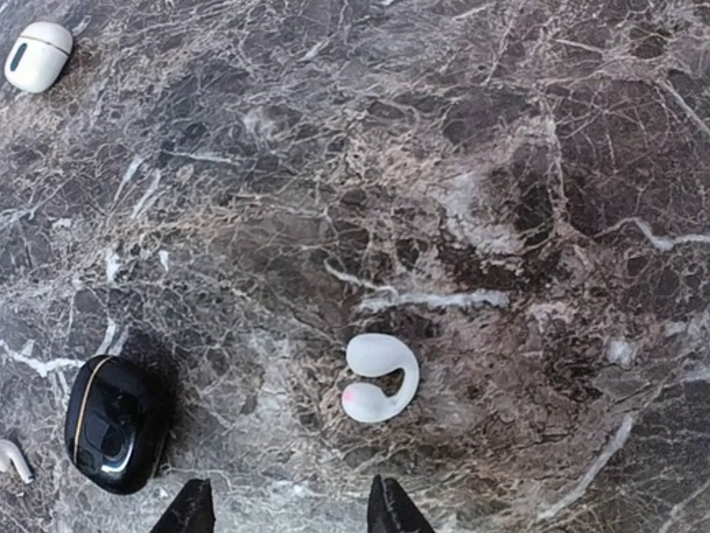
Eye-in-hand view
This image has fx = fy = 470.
How much more must the gripper move forward for its fingers to be level with the white charging case at <43, 49> (m)? A rough figure will do. Answer: ~0.19m.
How much more must the gripper move forward for its fingers to be level with the white stemmed earbud at <6, 453> (m)? A rough figure will do. Answer: ~0.08m.
Compute the x-y correction (tool frame, no approach) needed to point the gripper at the white charging case at <43, 49>. In m, please. A rough figure will do. Answer: Left by 0.14m and up by 0.10m.
